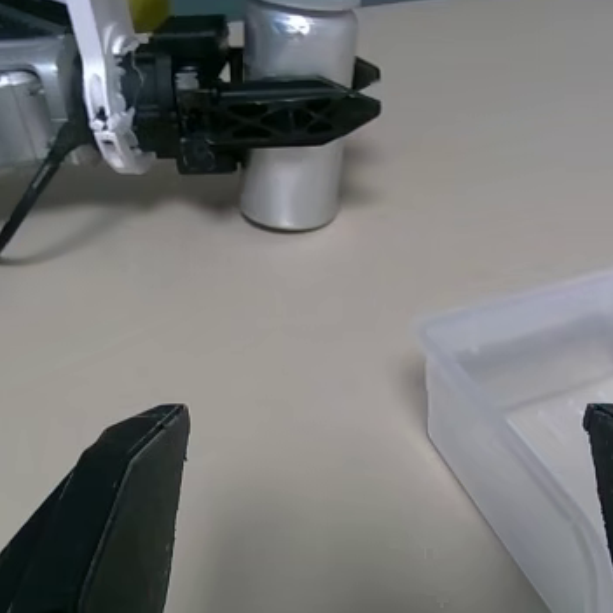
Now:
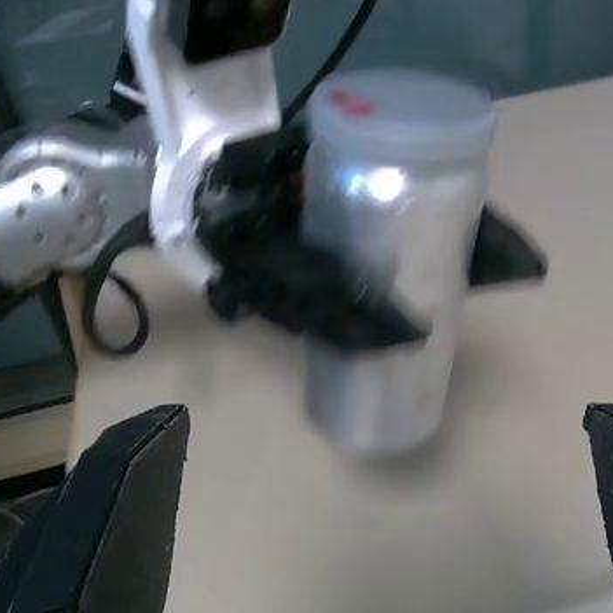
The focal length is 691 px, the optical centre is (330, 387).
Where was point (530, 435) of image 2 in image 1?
[456, 234]
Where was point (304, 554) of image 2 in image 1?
[245, 324]
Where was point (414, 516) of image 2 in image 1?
[352, 292]
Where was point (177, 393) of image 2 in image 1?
[92, 215]
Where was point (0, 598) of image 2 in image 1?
on the gripper
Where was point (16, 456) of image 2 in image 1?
out of view
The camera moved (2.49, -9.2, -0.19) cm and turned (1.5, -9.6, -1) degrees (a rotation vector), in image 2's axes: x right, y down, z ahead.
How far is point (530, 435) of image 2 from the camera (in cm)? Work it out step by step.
Same point in image 1: (456, 234)
Lens distortion: small
Corrected for the turn = (456, 234) rotated by (-1.5, 9.6, 1) degrees = (582, 250)
Shift in y = 250 - 435 = -185 px
Pixels from centre = 250 - 387 = -137 px
Depth = (focal length × move down - pixels from centre × move ahead) / shift = (691 × (-9.2) - (-137) × (-0.19)) / (-185) = (-6357.2 - 26.03) / (-185) = -6383.23 / (-185) = 34.5 cm
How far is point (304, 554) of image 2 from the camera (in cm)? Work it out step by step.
Same point in image 1: (245, 324)
Lens distortion: small
Corrected for the turn = (245, 324) rotated by (-1.5, 9.6, 1) degrees = (362, 342)
Shift in y = 342 - 554 = -212 px
Pixels from centre = 342 - 387 = -45 px
Depth = (focal length × move down - pixels from centre × move ahead) / shift = (691 × (-9.2) - (-45) × (-0.19)) / (-212) = (-6357.2 - 8.55) / (-212) = -6365.75 / (-212) = 30.0 cm
